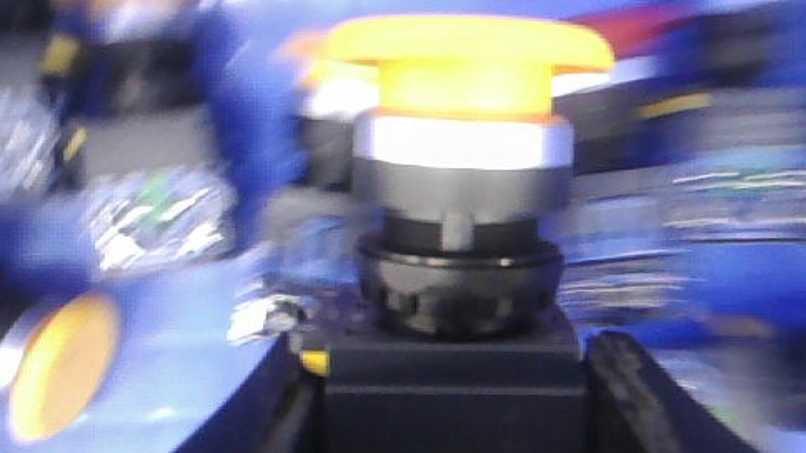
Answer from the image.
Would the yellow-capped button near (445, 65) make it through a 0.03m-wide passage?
Yes.
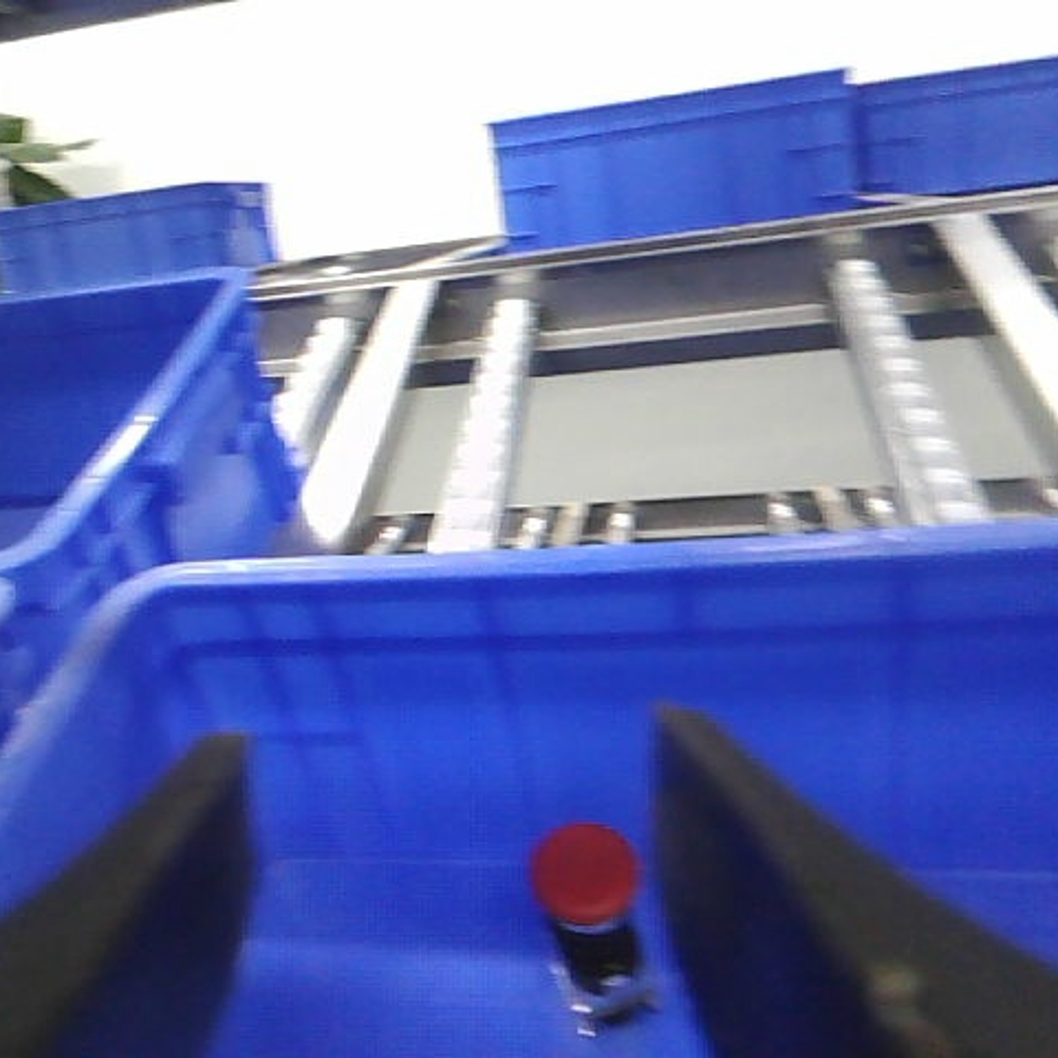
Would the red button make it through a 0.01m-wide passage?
No.
